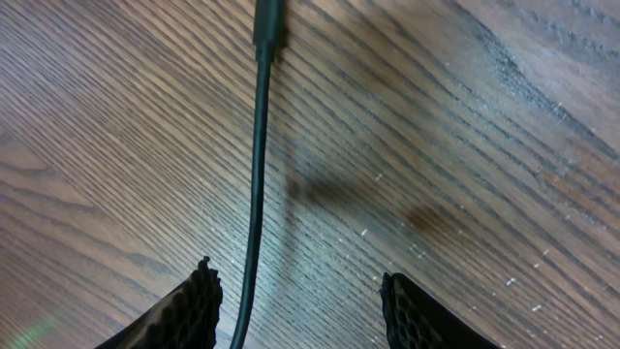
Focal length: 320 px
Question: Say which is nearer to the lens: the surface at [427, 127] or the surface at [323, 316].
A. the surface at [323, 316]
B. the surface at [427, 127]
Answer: B

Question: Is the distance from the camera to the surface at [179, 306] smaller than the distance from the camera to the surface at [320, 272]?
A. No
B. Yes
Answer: B

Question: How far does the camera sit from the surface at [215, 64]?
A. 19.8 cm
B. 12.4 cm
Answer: B

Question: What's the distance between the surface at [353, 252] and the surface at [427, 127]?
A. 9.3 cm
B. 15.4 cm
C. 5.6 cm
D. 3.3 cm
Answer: C

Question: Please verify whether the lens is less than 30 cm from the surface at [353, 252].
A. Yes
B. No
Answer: A

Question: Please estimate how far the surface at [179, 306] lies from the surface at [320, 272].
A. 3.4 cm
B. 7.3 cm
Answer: B

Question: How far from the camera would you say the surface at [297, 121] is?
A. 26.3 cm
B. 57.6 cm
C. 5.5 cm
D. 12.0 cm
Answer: D

